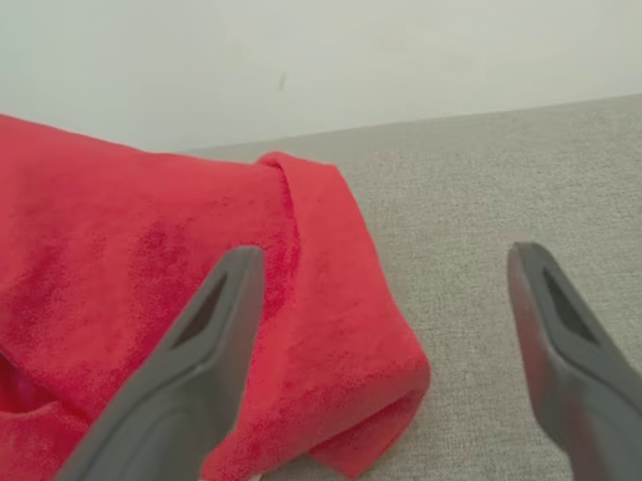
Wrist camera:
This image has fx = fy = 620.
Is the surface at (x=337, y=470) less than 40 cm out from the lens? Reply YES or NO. YES
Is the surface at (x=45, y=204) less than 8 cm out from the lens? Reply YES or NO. NO
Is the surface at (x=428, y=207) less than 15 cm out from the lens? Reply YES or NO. NO
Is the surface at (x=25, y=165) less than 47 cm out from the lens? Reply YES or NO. YES
